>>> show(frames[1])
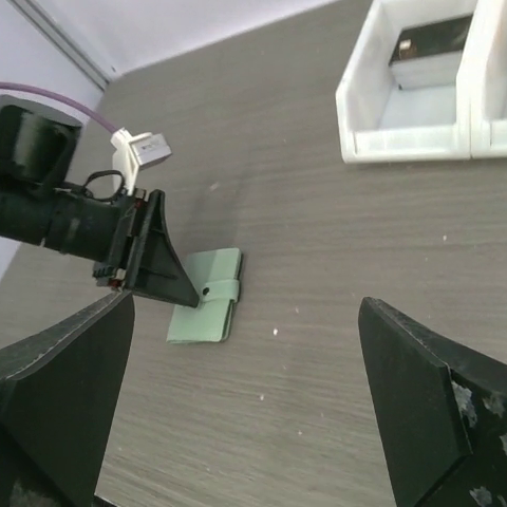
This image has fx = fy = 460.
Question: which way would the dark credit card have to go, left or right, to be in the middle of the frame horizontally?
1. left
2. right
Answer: 1.

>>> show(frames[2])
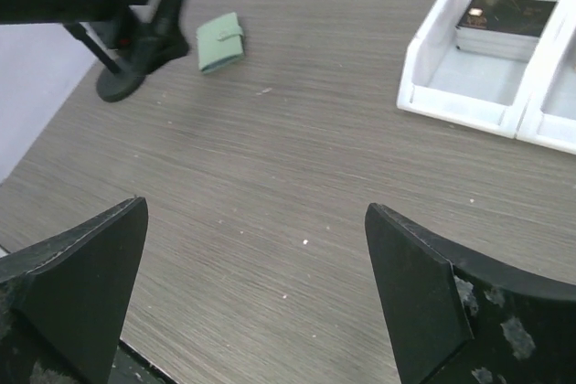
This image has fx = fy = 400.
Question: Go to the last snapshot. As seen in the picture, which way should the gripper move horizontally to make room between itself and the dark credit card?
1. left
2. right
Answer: 1.

